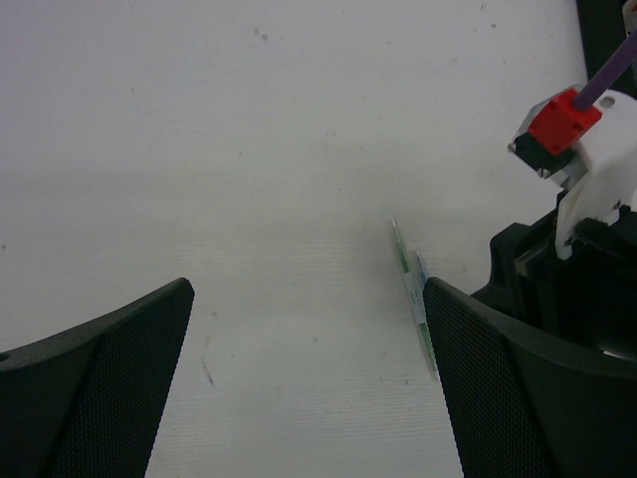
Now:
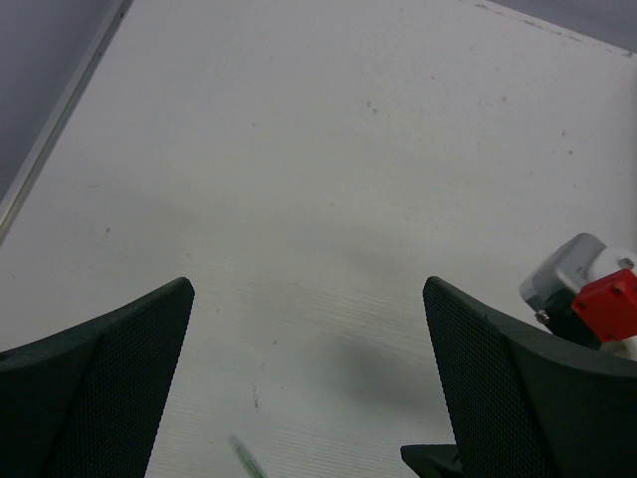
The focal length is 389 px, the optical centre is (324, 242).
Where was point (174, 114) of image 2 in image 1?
[40, 100]
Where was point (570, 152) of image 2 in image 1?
[493, 26]
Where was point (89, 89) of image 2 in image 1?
out of view
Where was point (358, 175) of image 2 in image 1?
[262, 114]
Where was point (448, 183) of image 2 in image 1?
[363, 96]
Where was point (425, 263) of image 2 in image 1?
[356, 189]
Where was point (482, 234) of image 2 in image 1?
[412, 142]
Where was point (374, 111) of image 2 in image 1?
[264, 37]
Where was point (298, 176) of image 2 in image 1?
[196, 133]
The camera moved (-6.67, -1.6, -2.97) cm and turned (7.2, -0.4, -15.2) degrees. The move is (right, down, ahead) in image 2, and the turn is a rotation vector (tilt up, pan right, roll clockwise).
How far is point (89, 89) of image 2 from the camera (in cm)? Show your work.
Same point in image 1: out of view, so can't triangulate
Depth by eye ≈ 40.2 cm
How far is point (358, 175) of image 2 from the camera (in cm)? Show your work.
Same point in image 1: (262, 114)
Lens distortion: small
Without the rotation = (262, 114) rotated by (-7.2, 0.4, 15.2) degrees = (295, 155)
Disparity in x = 295 − 358 = -63 px
Pixels from centre = 295 − 324 = -29 px
Depth = (focal length × move right − pixels from centre × move ahead) ÷ disparity = (389 × (-6.67) − (-29) × (-2.97)) ÷ (-63) = (-2594.63 − 86.13) ÷ (-63) = -2680.76 ÷ (-63) = 42.6 cm
